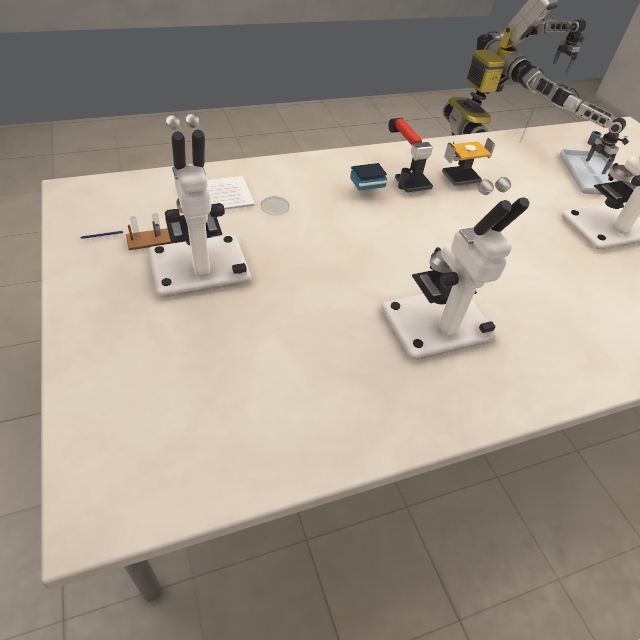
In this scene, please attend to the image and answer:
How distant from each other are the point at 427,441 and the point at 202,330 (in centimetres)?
81.1

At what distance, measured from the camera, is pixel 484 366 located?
1733mm

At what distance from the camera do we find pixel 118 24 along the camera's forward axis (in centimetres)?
538.4

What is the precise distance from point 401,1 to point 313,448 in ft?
20.904

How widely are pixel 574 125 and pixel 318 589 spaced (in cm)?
281.6

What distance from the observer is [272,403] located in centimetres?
156.8

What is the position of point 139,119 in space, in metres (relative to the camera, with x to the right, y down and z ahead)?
(-1.462, -1.624, 4.188)

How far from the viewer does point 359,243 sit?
2.117 metres

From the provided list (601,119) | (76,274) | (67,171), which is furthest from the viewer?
(67,171)

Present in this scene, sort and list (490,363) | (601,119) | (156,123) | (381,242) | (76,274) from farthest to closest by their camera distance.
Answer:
(156,123)
(601,119)
(381,242)
(76,274)
(490,363)

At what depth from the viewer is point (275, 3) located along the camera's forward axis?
574.0 centimetres

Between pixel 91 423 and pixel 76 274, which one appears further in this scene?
pixel 76 274

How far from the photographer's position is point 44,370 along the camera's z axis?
158.1 centimetres

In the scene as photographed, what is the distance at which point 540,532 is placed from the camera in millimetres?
2165

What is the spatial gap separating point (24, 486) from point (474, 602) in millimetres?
1846

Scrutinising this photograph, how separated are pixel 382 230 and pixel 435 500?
117.8 cm

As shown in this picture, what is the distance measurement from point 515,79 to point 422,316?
1741 mm

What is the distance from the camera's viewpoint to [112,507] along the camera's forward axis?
1.321m

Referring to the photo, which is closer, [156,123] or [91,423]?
[91,423]

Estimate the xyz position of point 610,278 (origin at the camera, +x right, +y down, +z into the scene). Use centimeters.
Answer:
(117.9, -16.8, 209.7)

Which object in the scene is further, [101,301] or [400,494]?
[400,494]

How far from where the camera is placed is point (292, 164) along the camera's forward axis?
247.7cm

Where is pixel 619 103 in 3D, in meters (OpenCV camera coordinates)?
(2.883, -2.084, 4.975)
